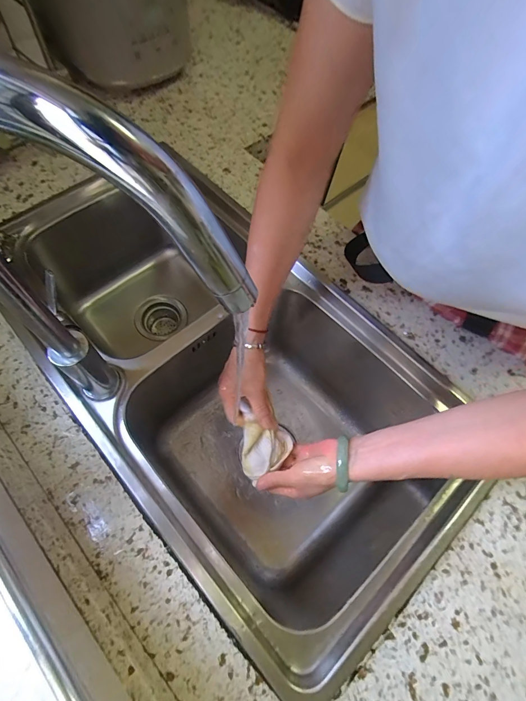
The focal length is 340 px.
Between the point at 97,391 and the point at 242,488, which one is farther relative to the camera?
the point at 242,488

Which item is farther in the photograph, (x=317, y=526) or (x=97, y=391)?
(x=317, y=526)

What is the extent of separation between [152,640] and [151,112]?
0.87 metres

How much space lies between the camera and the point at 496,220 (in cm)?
22.9

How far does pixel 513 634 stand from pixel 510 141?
45.1 cm

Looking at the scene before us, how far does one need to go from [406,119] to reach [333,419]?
0.49 metres

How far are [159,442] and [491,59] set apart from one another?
21.86 inches

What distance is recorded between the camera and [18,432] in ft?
1.25

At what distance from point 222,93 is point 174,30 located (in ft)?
0.42

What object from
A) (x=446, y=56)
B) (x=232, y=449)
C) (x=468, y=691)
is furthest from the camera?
(x=232, y=449)

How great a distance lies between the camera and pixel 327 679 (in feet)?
1.01

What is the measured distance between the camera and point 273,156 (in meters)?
0.36

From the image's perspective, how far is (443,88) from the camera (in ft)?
0.75

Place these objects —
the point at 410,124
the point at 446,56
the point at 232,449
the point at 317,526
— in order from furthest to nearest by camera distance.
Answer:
the point at 232,449 → the point at 317,526 → the point at 410,124 → the point at 446,56

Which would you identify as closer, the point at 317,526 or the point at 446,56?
the point at 446,56

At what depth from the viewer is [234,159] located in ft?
2.13

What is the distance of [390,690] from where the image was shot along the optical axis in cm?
31.7

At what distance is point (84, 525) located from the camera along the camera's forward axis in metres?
0.34

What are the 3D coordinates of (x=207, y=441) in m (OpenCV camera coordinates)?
(-0.104, 0.170, 0.596)

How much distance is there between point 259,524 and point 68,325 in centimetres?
42.9

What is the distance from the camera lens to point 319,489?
407 millimetres

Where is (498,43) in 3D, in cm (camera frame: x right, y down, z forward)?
(11.8, -15.5, 19.5)

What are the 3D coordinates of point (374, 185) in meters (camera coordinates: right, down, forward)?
(0.103, -0.154, 0.344)
